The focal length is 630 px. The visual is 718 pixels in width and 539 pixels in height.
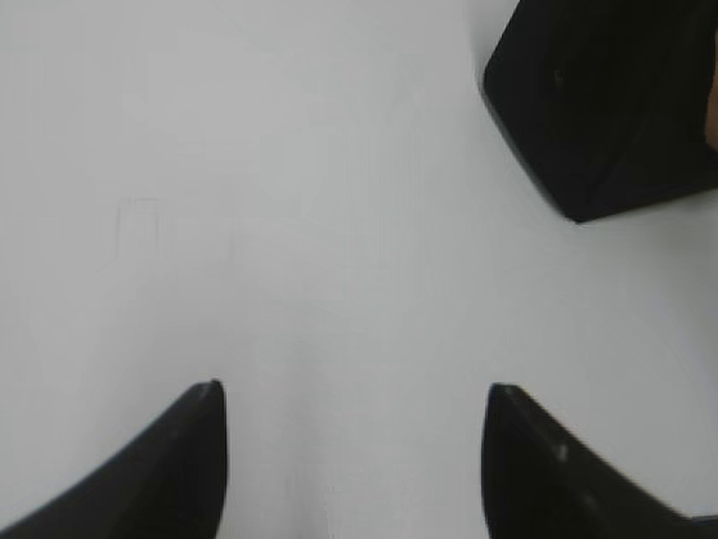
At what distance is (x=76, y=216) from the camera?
0.451 m

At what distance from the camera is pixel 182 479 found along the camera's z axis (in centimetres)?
9.2

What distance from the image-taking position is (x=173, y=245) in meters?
0.441

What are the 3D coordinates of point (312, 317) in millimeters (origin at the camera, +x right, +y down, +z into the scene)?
(-31, 31, 414)

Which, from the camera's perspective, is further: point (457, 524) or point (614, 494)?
point (457, 524)

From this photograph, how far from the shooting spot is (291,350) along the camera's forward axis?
401 mm

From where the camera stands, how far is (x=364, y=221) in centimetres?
46.0

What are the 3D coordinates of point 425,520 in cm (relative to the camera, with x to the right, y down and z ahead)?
(3.6, 13.6, 34.8)

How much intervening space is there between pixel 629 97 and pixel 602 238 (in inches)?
4.56

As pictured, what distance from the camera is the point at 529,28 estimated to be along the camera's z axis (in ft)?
1.444

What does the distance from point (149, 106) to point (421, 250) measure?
0.257 m

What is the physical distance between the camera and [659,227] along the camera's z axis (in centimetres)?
46.5

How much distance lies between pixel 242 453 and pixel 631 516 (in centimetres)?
31.4

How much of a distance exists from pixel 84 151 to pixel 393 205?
0.242 meters

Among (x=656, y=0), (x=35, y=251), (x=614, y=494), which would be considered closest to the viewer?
(x=614, y=494)

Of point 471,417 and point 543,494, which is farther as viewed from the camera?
point 471,417

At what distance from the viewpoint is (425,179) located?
0.484 m

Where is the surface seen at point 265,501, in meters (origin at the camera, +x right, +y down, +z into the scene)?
(-0.052, 0.128, 0.351)

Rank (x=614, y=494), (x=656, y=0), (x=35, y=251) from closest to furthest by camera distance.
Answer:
(x=614, y=494) < (x=656, y=0) < (x=35, y=251)

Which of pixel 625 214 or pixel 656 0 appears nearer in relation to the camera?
pixel 656 0

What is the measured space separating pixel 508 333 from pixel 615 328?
7.0 cm

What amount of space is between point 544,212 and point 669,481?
0.644 feet

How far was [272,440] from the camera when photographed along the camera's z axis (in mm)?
369
